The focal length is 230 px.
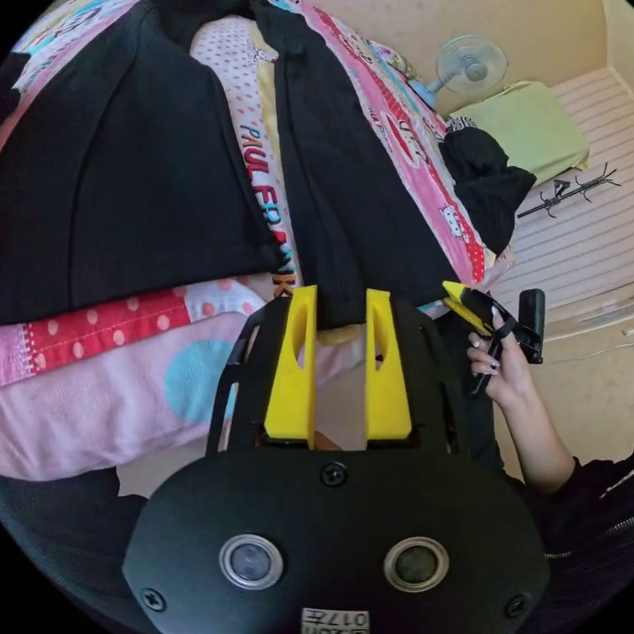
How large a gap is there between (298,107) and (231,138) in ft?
0.496

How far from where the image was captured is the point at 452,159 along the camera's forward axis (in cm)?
71.2

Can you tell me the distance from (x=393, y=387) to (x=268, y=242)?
0.149m

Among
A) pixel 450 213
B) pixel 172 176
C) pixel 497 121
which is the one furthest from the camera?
pixel 497 121

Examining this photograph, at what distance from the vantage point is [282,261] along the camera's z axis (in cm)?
18.6

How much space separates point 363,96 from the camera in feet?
1.494

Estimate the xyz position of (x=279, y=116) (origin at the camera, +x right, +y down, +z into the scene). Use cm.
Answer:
(-5.6, -25.1, 22.4)

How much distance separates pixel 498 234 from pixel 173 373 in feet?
3.222

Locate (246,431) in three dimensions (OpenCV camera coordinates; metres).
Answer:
(-0.023, 0.036, 0.067)

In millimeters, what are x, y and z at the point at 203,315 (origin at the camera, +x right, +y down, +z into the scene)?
(-79, 0, 151)

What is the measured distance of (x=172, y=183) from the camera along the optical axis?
142 millimetres

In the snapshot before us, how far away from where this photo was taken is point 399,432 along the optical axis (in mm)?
63

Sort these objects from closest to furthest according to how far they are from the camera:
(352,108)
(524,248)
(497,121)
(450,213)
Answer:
1. (352,108)
2. (450,213)
3. (497,121)
4. (524,248)

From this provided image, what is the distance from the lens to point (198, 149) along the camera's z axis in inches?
6.10

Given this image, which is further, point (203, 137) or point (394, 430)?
point (203, 137)

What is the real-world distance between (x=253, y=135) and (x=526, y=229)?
9.271ft

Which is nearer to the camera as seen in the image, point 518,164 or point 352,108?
point 352,108

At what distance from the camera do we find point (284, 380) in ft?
0.262

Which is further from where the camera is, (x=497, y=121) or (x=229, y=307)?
(x=497, y=121)

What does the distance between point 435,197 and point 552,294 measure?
2.588 m

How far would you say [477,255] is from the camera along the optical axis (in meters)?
0.547

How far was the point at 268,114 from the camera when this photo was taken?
0.219 m

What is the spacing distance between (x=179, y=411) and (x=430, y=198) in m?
0.615
